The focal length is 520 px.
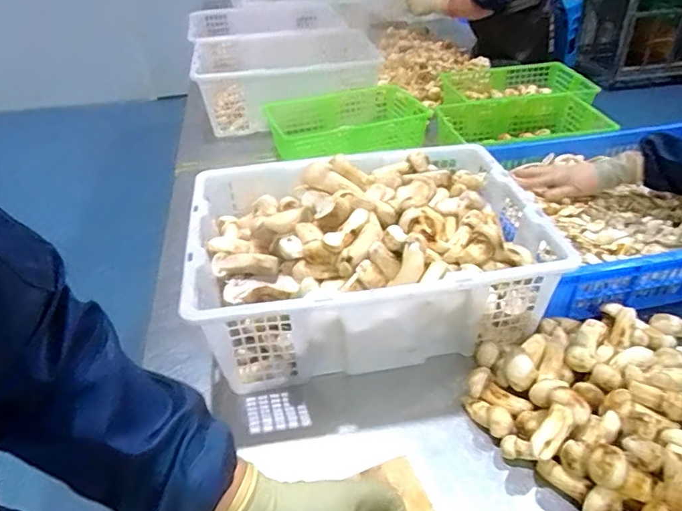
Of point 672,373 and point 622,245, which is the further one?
point 622,245

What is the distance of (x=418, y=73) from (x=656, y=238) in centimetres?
99.2

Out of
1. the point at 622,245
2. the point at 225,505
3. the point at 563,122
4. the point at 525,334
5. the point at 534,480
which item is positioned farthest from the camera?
the point at 563,122

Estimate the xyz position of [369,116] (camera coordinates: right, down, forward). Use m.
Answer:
(0.074, -0.355, 1.323)

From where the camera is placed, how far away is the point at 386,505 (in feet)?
1.513

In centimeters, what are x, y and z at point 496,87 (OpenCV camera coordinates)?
(42.1, -45.1, 138.7)

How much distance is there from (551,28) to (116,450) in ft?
6.361

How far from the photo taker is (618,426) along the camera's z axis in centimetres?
55.0

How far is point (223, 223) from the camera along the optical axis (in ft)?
2.658

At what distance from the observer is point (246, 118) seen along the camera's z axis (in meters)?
1.350

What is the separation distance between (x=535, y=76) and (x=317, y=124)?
24.80 inches

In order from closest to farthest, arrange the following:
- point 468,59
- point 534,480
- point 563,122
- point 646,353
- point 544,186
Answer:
point 534,480, point 646,353, point 544,186, point 563,122, point 468,59

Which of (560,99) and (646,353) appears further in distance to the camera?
(560,99)

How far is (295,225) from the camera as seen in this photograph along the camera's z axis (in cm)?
73.1

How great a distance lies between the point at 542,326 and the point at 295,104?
85.8 cm

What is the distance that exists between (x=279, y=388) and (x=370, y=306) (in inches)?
7.31

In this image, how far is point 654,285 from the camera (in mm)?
763

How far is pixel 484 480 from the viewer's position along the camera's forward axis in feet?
1.890

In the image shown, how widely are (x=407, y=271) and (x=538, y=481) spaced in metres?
0.284

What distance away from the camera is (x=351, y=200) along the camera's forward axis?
0.722 m

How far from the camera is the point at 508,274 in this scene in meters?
0.609

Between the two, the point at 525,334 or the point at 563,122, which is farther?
the point at 563,122

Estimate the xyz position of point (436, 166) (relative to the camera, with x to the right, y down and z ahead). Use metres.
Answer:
(0.164, -0.151, 0.881)
